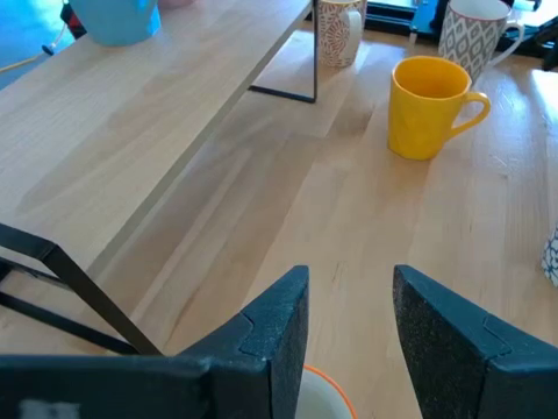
In a left-to-right scan of the image, is the yellow-patterned mug at [431, 75] met after or before the midpoint?
Answer: After.
If grasping right here misses the yellow-patterned mug at [431, 75], was the gripper too far to the right or left in the camera view?
Answer: Left.
Seen from behind a backlit sign showing this photo, does the blue mug at [121, 22] appear to the right or left of the handle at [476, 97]?
Answer: Right.
Looking through the camera, which side of the handle does the blue mug at [121, 22] sit on, left or right?
Answer: Left.
